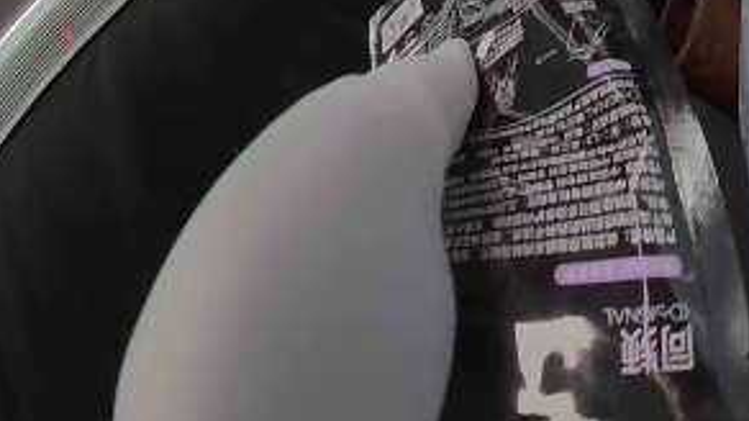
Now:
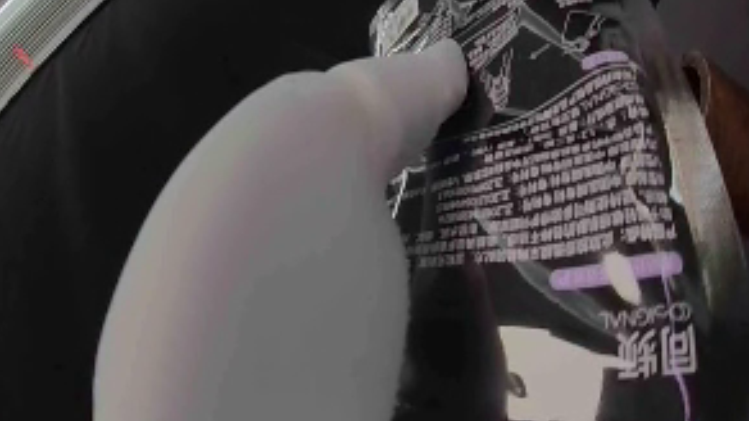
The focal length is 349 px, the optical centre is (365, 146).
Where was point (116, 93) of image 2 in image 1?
[162, 65]
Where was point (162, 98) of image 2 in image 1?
[207, 67]
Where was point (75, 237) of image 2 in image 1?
[123, 194]
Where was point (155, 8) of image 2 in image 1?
out of view
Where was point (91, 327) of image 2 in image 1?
[137, 274]
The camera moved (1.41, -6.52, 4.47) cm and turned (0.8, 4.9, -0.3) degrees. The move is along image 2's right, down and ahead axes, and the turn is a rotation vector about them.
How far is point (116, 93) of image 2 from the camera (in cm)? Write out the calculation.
Match in image 1: (162, 65)
Lens distortion: too large to triangulate
Estimated depth ≈ 80.4 cm
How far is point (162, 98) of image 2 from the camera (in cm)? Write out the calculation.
Match in image 1: (207, 67)
Lens distortion: too large to triangulate
Estimated depth ≈ 79.3 cm
